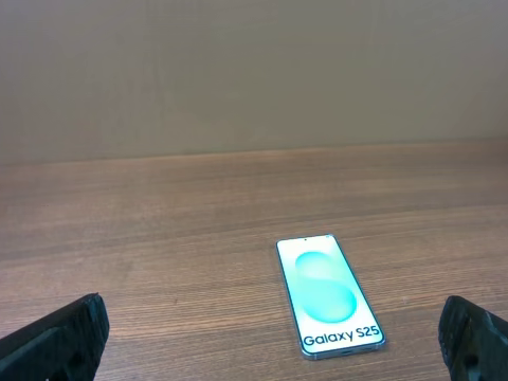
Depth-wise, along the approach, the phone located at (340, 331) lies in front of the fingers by 13.5 cm.
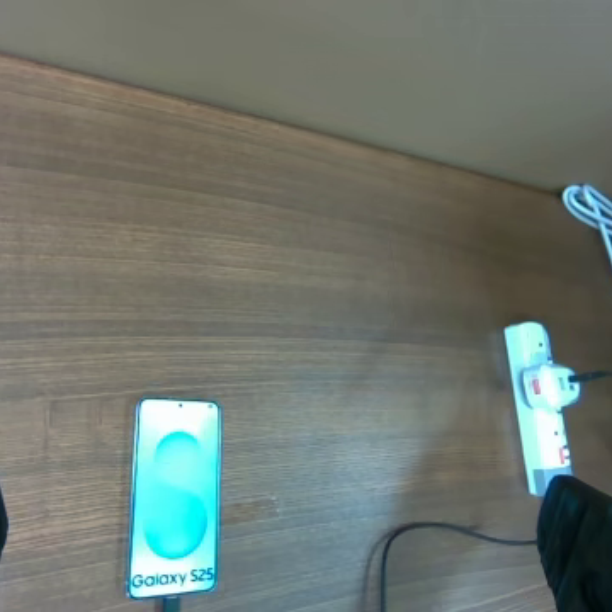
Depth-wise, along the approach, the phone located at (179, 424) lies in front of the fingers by 28.6 cm.
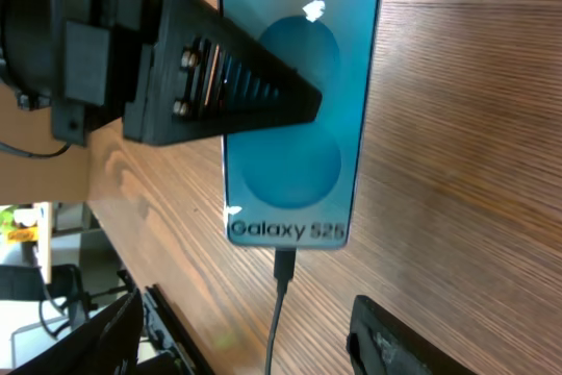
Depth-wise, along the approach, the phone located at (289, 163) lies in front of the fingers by 8.9 cm.
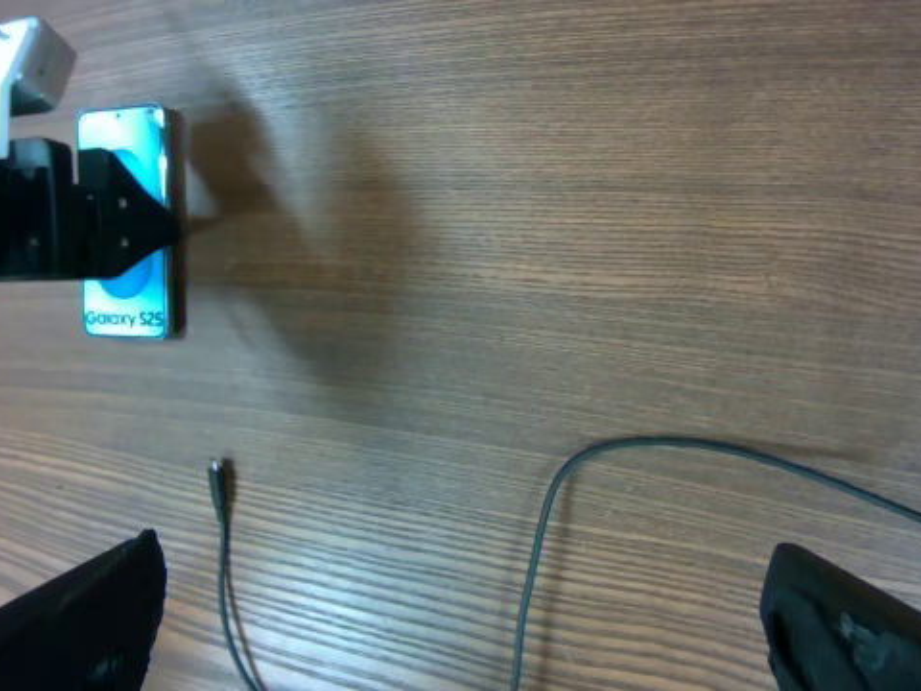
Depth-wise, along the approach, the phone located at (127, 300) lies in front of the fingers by 29.4 cm.
